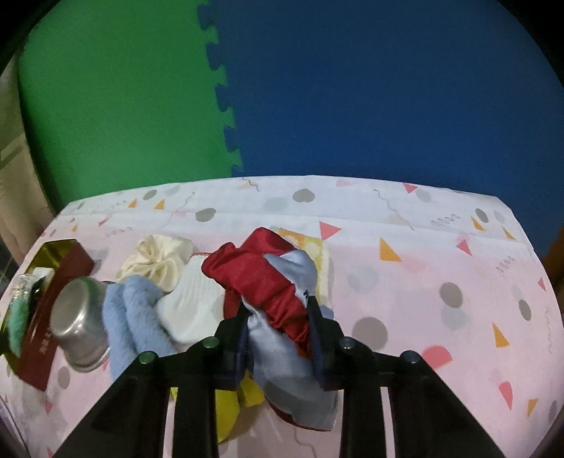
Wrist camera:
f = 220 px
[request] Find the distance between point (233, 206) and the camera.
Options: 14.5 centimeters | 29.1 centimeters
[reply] 29.1 centimeters
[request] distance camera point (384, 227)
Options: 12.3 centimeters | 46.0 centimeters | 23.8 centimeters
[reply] 23.8 centimeters
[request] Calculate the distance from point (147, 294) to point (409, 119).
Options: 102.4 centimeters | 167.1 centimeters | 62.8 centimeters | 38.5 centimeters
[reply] 38.5 centimeters
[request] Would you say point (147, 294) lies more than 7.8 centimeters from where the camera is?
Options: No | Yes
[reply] Yes
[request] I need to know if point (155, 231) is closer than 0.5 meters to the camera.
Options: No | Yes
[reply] Yes
